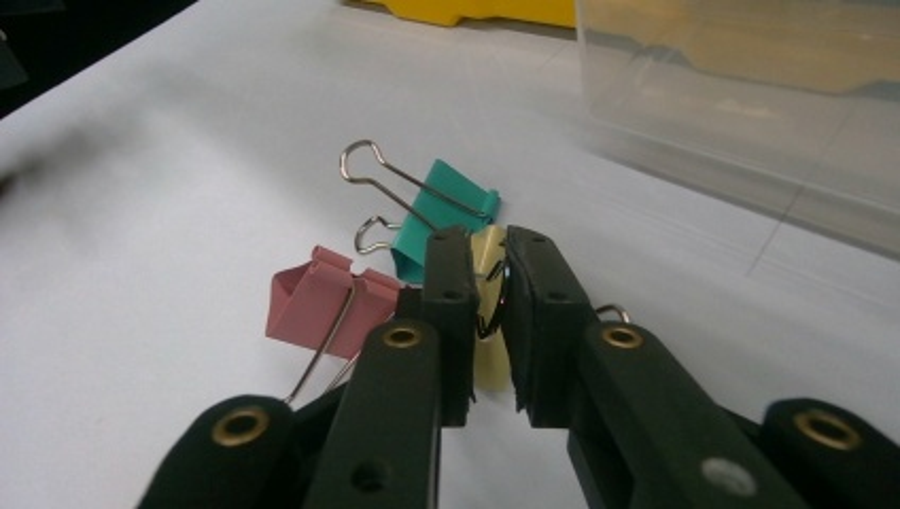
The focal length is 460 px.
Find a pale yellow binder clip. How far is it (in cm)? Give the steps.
Position in the image: (489, 249)
Opposite edges: (489, 225), (491, 389)
Size in pixels = sqrt((491 - 489)^2 + (389 - 225)^2) = 164 px
Physical size: about 4.2 cm
Depth = focal length * physical size / size in pixels = 460 * 4.2 / 164 = 11.8 cm
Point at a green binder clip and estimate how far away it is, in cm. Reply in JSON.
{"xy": [451, 204], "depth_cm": 16.0}
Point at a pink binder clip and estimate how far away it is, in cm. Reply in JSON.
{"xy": [330, 304], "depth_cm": 12.0}
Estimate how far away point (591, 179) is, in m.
0.171
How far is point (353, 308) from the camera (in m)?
0.123
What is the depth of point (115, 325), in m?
0.190
